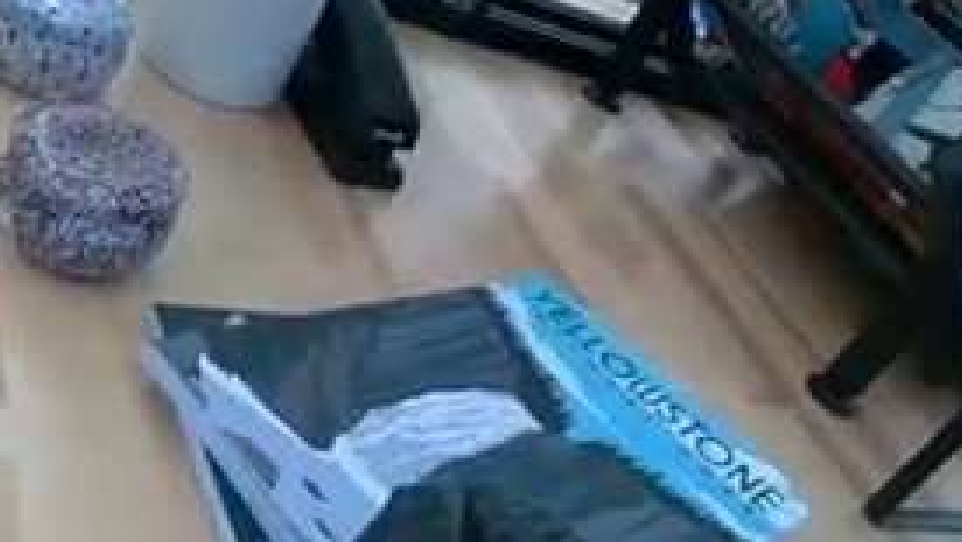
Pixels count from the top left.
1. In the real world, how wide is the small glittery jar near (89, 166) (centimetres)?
6.0
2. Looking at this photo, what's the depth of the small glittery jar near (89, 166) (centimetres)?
37.4
